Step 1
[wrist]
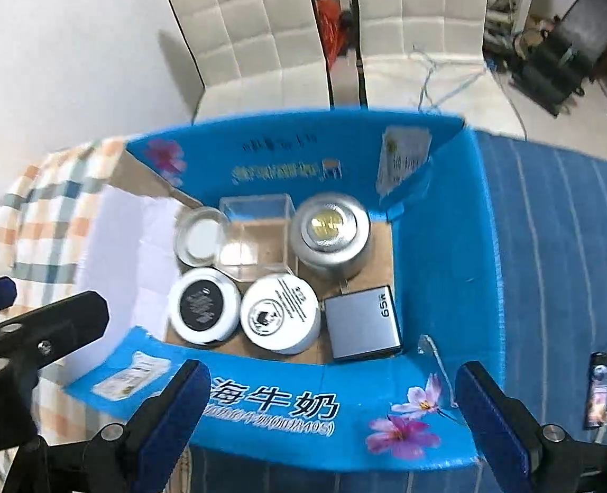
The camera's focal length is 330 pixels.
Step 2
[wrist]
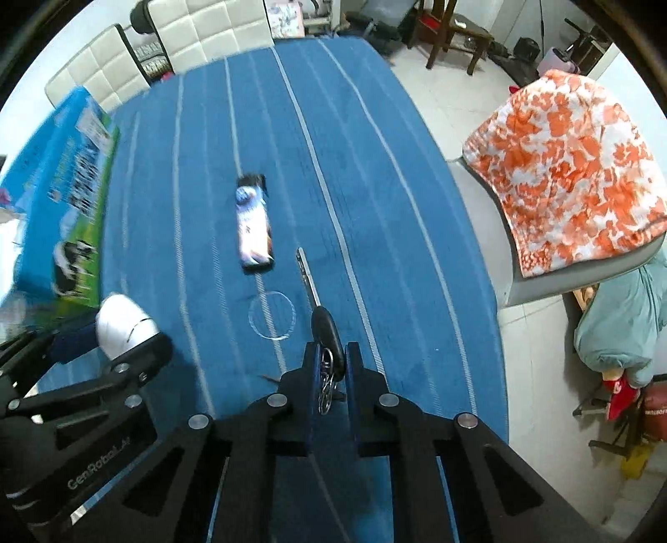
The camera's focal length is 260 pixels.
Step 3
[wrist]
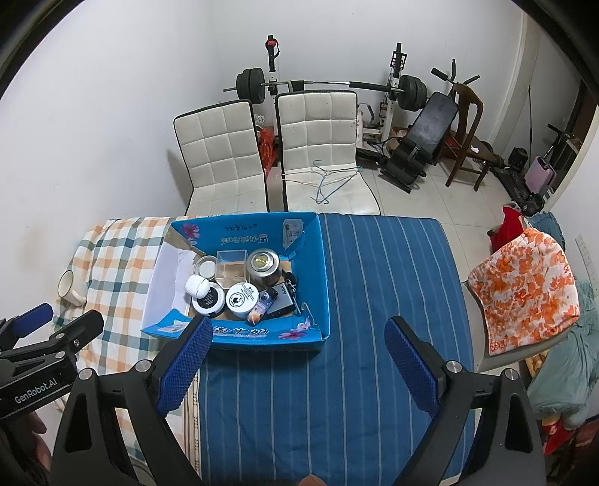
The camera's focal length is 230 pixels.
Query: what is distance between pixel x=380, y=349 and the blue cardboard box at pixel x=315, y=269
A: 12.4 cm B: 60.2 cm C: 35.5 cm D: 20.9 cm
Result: D
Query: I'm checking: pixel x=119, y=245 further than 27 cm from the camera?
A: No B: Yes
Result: B
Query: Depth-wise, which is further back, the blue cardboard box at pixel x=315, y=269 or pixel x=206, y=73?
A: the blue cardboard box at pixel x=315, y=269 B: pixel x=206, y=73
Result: B
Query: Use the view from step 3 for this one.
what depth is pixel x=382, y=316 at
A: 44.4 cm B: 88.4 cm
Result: A
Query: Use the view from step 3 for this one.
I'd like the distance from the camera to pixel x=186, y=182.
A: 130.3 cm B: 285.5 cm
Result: A
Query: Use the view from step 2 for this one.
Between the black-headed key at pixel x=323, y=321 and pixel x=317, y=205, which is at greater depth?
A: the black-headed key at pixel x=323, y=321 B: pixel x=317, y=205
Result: B
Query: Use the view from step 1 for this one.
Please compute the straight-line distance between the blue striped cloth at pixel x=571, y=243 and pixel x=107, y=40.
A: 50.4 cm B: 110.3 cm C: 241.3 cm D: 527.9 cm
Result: B
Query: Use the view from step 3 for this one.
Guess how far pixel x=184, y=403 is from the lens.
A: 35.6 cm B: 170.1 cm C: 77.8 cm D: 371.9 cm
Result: A
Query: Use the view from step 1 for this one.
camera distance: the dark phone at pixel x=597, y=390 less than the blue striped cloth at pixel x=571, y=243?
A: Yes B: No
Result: A
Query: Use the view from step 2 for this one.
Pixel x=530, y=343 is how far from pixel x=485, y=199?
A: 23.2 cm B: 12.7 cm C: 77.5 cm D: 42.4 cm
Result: C
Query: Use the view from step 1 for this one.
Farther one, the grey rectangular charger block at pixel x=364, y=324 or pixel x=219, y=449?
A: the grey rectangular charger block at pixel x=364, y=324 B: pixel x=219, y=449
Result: A
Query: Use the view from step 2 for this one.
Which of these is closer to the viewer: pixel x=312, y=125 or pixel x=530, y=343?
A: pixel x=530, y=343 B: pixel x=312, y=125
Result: B
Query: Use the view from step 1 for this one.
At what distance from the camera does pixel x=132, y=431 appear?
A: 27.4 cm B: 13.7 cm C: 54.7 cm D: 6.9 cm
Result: D
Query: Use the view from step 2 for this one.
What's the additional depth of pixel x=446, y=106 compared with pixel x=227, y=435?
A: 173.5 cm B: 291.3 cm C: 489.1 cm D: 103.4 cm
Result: D
